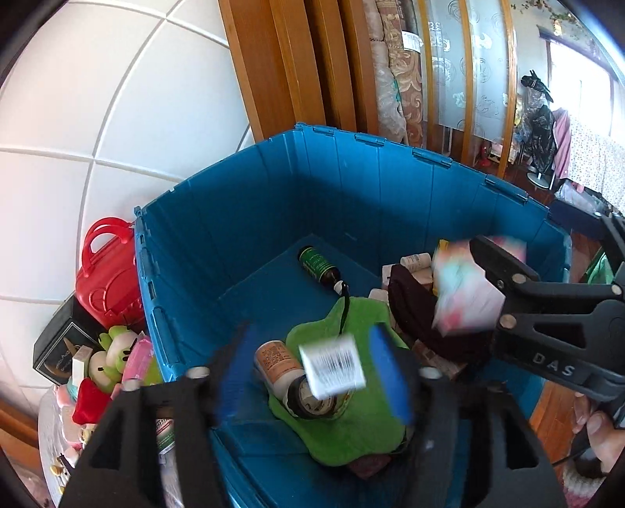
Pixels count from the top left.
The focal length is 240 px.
Prompt: Work out how far the dark green bottle is from the camera's viewpoint. Roughly is fine.
Response: 525 mm.

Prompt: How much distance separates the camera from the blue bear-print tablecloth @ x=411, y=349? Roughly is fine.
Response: This photo doesn't show any blue bear-print tablecloth.

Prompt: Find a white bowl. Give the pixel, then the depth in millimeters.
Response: I can't see the white bowl here.

Prompt: Which one is more distant from the lens: the red toy suitcase or pixel x=331, y=101?
Response: Pixel x=331, y=101.

Prompt: Compare pixel x=141, y=179 with the large blue crate @ x=351, y=136: which one is closer to the camera?
Response: The large blue crate @ x=351, y=136.

